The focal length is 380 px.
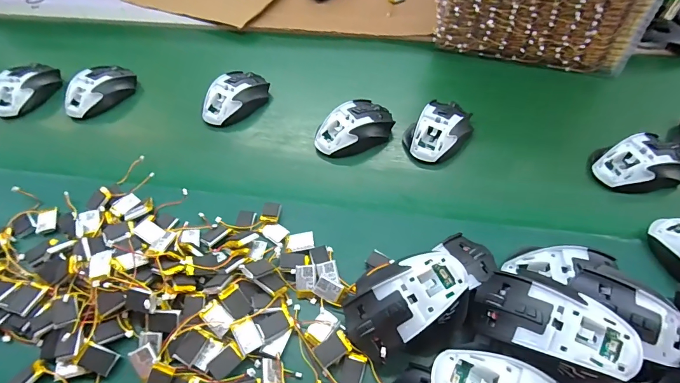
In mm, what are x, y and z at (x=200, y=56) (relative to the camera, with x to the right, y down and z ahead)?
(-274, -265, 738)

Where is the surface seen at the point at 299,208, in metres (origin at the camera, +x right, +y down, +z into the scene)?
(-0.050, 0.021, 0.460)

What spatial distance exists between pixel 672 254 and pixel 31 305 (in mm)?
645

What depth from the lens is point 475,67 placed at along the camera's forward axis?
0.71 metres

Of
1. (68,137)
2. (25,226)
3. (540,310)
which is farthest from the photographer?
(68,137)

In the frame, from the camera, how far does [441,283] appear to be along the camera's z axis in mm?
330

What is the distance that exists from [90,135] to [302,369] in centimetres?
51.2

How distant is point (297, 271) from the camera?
380 millimetres

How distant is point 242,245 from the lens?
392 millimetres

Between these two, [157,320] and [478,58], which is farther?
[478,58]

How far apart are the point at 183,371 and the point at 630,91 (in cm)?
86.0

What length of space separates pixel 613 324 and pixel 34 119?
2.625ft

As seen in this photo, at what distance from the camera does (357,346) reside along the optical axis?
1.105 feet

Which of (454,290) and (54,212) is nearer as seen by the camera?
(454,290)

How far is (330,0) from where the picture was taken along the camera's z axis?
781 millimetres

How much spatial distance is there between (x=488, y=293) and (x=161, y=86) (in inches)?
26.39

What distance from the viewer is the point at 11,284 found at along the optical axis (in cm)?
38.9

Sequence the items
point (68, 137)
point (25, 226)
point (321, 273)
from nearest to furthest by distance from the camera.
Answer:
point (321, 273)
point (25, 226)
point (68, 137)

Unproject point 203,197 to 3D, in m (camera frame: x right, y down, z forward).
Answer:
(-0.160, 0.007, 0.440)

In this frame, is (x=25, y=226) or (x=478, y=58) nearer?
(x=25, y=226)

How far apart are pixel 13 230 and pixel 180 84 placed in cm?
37.8

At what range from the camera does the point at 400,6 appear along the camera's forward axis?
741 mm

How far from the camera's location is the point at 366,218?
46.7 cm
